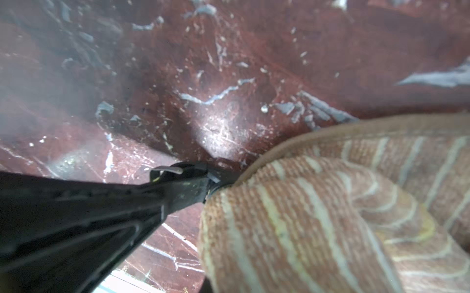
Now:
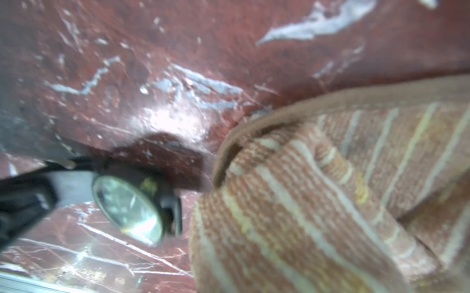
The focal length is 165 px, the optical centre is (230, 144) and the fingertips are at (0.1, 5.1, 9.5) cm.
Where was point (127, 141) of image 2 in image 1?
[228, 149]
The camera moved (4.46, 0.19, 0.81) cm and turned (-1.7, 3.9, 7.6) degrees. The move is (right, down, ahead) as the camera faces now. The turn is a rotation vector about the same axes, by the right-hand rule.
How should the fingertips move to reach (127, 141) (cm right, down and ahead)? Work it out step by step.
Same point in image 1: (228, 149)
Lens distortion: small
Corrected for the turn = (228, 149) rotated by (1.7, -3.9, -7.6) degrees = (217, 145)
Disparity in x = 217 - 127 = 90 px
Pixels from centre = 217 - 230 = -13 px
Depth = (focal length * move right - pixels from centre * move ahead) / disparity = (165 * 4.46 - (-13) * 0.81) / 90 = (735.9 - (-10.53)) / 90 = 746.43 / 90 = 8.3 cm
Right of the camera = (x - centre x) * depth / focal length = (127 - 230) * 8.3 / 165 = -5.2 cm
Down from the camera = (y - centre y) * depth / focal length = (141 - 144) * 8.3 / 165 = -0.2 cm
From the fingertips = (right, down, depth) - fingertips = (-5.2, -0.2, 8.3) - (0.1, 5.1, 9.5) = (-5.3, -5.3, -1.2) cm
Between the fingers? no
